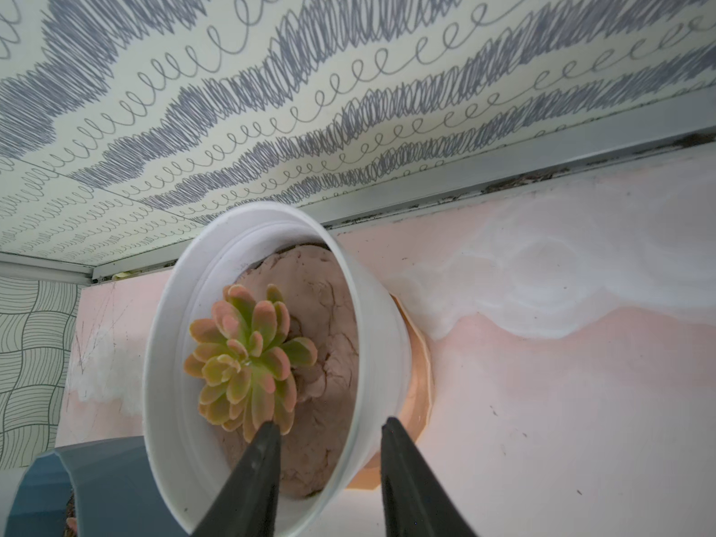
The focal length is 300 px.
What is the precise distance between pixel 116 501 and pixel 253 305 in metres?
0.149

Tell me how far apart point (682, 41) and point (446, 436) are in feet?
0.711

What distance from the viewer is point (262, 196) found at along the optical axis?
0.909ft

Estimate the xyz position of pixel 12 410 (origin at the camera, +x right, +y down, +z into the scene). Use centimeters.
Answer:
(-56.2, 21.5, 43.9)

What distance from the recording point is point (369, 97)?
17.0 cm

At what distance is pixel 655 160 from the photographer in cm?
17.5

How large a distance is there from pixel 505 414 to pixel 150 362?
7.80 inches

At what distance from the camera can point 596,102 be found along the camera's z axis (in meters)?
0.187

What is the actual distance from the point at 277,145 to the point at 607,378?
0.741ft

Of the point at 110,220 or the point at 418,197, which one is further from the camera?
the point at 110,220

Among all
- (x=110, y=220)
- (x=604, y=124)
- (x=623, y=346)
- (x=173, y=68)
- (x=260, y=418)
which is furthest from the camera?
(x=110, y=220)

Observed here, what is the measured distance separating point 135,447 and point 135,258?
34.6cm

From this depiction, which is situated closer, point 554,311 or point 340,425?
point 340,425

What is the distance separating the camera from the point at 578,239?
0.595 ft

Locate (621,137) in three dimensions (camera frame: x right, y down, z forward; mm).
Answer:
(151, -71, 193)

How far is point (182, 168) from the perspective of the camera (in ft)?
0.739

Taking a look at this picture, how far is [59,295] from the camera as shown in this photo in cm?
50.4

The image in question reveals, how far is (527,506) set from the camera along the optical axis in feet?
0.563

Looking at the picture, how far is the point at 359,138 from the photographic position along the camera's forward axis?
20.2 centimetres

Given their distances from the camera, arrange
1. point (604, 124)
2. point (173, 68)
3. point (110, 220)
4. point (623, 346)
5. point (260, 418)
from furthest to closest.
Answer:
1. point (110, 220)
2. point (604, 124)
3. point (623, 346)
4. point (173, 68)
5. point (260, 418)

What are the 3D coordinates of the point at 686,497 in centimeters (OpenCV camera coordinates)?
(14.0, 9.2, 14.9)

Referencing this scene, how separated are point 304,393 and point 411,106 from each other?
0.157 metres

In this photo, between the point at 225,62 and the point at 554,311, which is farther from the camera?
the point at 554,311
